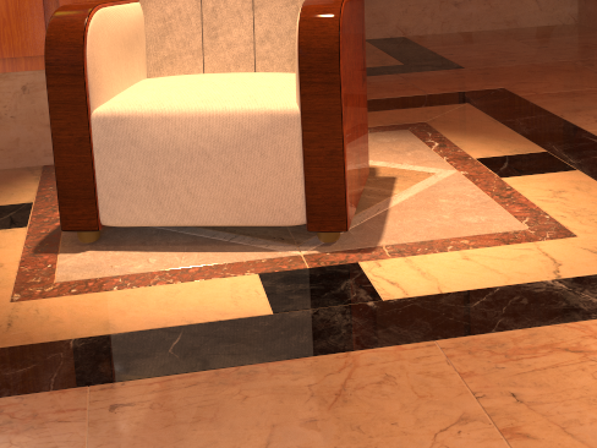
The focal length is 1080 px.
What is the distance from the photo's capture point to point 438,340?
2.14 m

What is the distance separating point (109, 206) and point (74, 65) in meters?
0.36

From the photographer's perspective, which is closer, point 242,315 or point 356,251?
point 242,315

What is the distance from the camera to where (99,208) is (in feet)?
9.05

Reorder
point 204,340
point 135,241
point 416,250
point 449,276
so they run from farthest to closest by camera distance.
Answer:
1. point 135,241
2. point 416,250
3. point 449,276
4. point 204,340

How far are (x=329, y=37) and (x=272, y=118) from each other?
0.79ft

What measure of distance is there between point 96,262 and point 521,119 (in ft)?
6.00

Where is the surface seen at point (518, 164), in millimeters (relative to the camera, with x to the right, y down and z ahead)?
(674, -181, 3308)

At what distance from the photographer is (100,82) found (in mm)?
2701

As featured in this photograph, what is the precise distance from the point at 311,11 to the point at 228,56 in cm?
46

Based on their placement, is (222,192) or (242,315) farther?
(222,192)

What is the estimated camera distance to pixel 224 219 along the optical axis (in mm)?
2709

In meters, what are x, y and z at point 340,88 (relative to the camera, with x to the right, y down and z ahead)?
(0.10, -0.32, 2.56)

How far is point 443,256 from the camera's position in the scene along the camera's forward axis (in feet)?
8.47

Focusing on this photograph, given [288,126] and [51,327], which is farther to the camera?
[288,126]

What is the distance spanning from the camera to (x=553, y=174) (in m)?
3.18

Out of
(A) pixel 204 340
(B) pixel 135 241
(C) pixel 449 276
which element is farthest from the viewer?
(B) pixel 135 241

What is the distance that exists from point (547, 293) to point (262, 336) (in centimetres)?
62

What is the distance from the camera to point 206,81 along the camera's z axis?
2.78 meters

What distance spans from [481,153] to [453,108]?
0.70 meters

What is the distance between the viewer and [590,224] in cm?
274

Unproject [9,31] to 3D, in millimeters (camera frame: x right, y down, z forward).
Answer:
(-919, -612, 3434)

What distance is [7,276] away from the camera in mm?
2630
